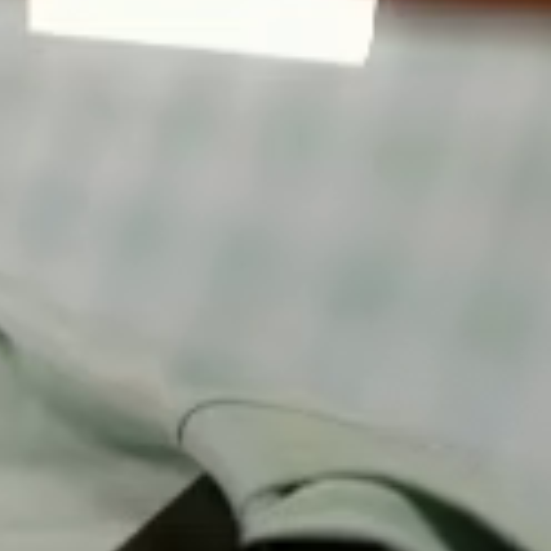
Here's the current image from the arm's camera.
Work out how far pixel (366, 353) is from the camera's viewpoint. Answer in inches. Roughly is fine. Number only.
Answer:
23
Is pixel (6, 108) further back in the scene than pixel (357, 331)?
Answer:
Yes.
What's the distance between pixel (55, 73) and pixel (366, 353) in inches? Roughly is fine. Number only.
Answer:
13
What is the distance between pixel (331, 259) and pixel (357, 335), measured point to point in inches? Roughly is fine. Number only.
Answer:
2
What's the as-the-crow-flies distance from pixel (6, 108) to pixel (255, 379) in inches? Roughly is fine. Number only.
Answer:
11
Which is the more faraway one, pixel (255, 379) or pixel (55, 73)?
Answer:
pixel (55, 73)
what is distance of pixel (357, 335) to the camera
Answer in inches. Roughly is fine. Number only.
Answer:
23
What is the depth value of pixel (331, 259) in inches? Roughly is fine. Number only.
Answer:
24
